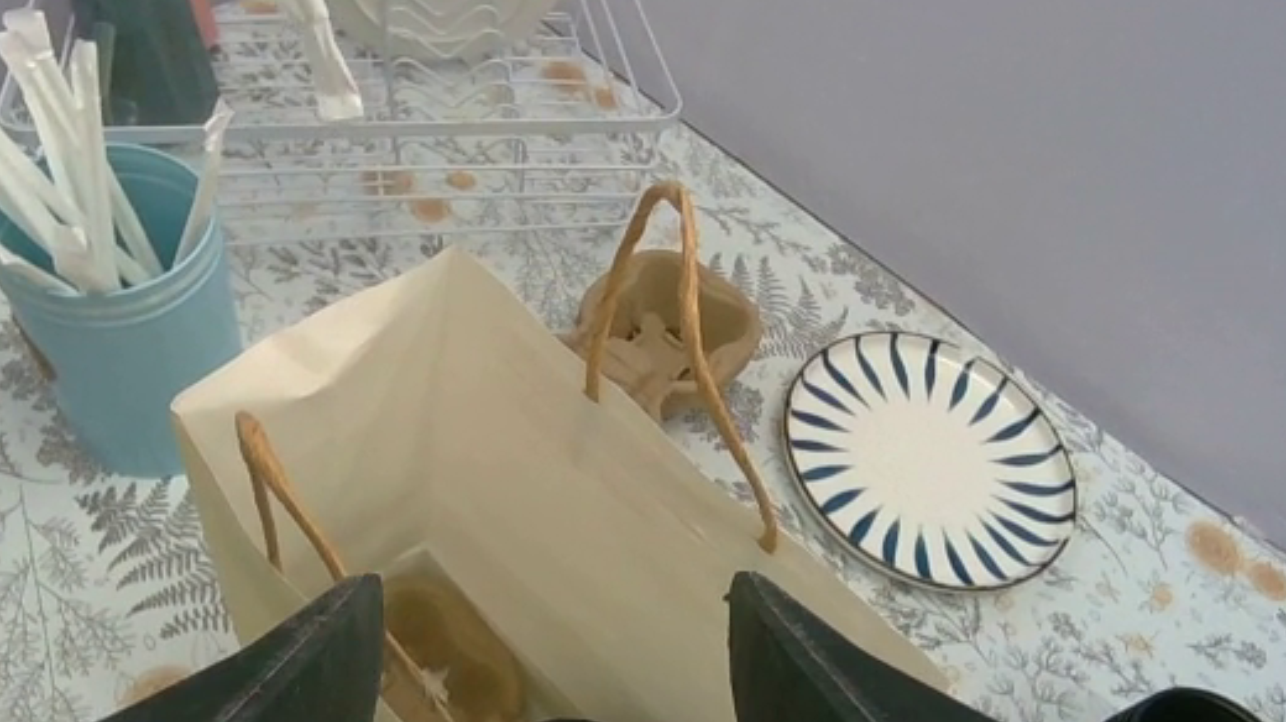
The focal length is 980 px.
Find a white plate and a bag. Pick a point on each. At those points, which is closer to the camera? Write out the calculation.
White plate: at (921, 451), depth ≈ 65.5 cm
Bag: at (448, 443), depth ≈ 40.5 cm
Compare the depths: 40.5 < 65.5
Answer: bag
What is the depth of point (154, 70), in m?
0.653
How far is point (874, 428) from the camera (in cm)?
65.9
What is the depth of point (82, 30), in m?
0.632
